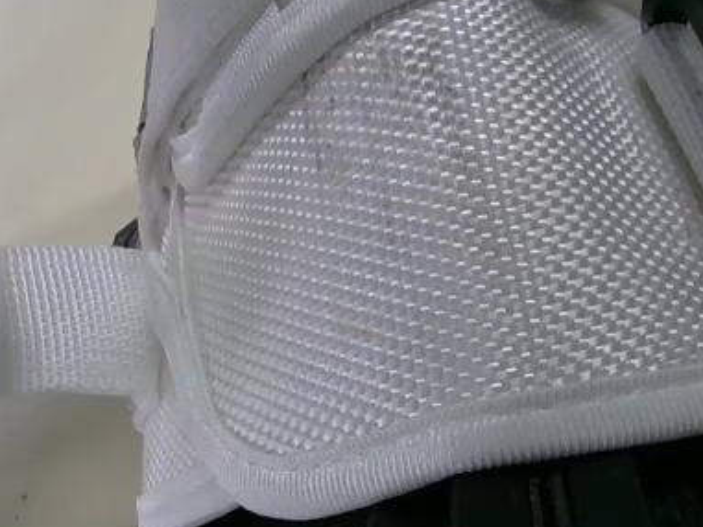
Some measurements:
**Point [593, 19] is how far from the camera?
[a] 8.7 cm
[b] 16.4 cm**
[a]

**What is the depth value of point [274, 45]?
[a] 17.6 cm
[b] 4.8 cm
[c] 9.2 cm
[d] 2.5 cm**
[c]

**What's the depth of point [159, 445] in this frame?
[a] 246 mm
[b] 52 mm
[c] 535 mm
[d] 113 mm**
[d]

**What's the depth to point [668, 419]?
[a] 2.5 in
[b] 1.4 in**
[a]

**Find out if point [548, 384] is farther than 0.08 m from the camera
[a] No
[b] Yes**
[a]

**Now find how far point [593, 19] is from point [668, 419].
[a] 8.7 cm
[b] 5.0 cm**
[b]

